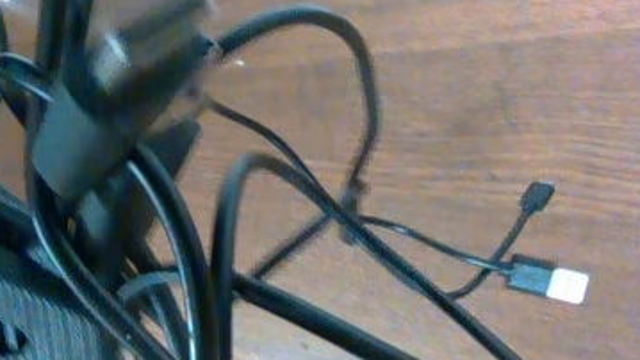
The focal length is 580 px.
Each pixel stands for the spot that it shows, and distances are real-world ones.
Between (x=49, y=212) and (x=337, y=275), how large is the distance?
1.129 ft

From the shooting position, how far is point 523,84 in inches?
15.10

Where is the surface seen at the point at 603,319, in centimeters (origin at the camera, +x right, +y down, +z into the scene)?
(15.0, 7.5, 33.6)

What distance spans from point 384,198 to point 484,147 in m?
0.075

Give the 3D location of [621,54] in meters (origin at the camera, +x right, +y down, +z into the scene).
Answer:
(0.167, -0.071, 0.356)

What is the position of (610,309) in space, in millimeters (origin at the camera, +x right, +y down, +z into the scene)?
(153, 69, 336)

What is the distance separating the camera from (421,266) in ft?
1.300

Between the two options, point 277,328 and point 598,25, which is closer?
point 598,25

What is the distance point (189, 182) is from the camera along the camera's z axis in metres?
0.531

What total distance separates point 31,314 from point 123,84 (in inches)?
1.77

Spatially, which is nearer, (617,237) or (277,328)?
(617,237)

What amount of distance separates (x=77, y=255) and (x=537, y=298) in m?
0.312

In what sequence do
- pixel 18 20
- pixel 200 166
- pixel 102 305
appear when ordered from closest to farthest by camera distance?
pixel 102 305 < pixel 200 166 < pixel 18 20

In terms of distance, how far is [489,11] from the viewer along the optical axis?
404 mm

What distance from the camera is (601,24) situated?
1.198ft

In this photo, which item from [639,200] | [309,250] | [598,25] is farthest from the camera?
[309,250]

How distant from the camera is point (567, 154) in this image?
1.188 feet

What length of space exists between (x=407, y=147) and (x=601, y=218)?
0.126 metres

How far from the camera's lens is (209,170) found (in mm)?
521

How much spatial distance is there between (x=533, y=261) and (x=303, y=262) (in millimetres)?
162

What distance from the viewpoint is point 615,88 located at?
0.355 m

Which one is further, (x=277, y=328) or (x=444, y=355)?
(x=277, y=328)

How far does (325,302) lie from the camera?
0.431 meters
